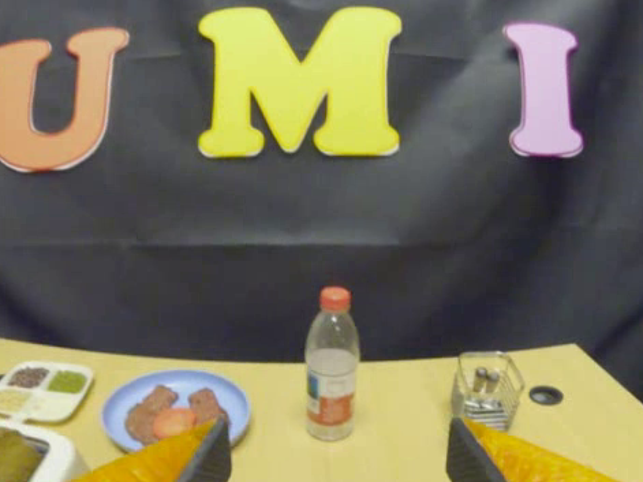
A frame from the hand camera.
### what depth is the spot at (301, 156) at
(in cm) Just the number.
76.4

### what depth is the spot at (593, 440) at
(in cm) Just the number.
44.1

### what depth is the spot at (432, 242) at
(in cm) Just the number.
80.1

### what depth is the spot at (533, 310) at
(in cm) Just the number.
85.5

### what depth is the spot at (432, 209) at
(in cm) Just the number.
78.5

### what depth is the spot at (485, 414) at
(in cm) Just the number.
49.1

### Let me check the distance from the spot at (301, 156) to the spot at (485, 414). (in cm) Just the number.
56.1

